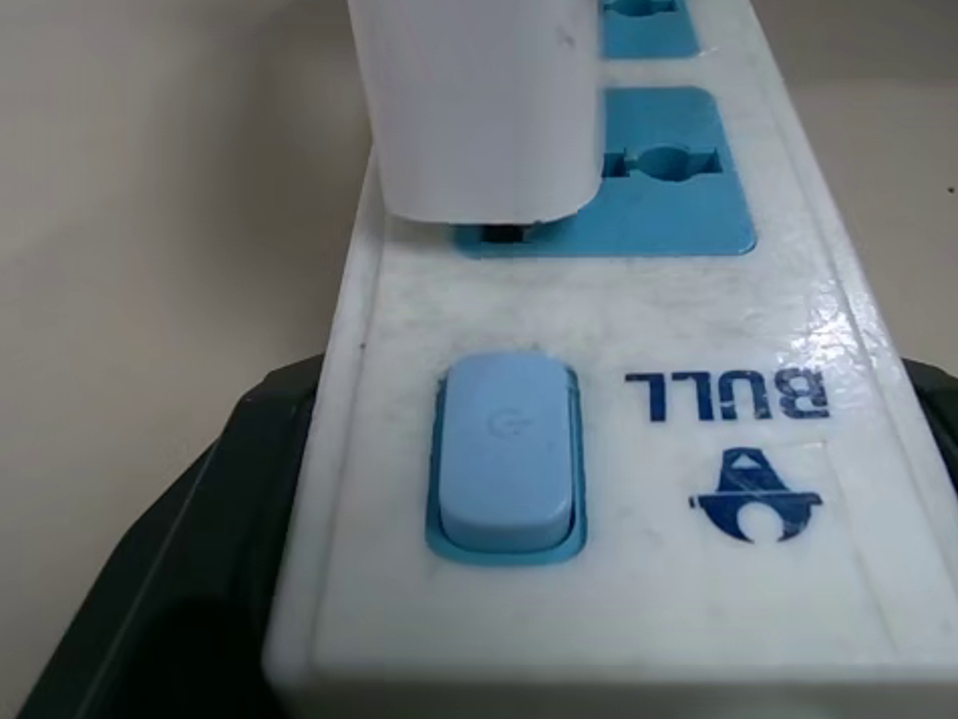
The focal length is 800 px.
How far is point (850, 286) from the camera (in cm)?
7.8
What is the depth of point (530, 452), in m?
0.06
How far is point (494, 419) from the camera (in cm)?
6.6
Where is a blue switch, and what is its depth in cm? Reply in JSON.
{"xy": [506, 506], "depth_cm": 6.1}
